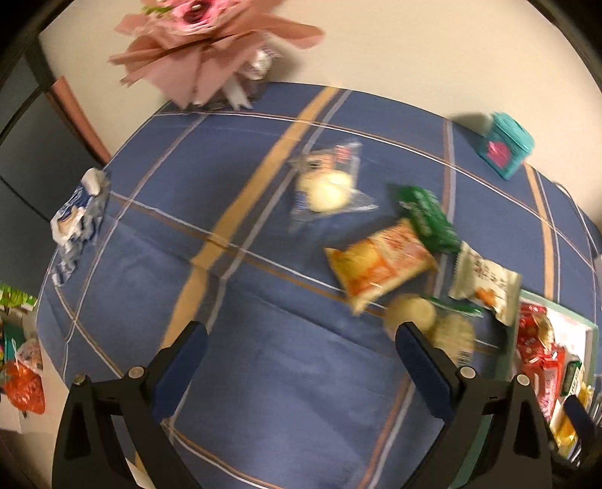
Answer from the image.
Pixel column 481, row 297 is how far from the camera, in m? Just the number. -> 0.173
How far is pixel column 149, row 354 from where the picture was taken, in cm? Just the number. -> 19.4
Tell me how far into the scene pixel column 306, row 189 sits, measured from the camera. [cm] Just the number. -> 21.1
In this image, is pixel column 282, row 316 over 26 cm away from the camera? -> No
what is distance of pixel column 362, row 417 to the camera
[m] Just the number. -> 0.161
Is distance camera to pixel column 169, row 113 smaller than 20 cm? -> No
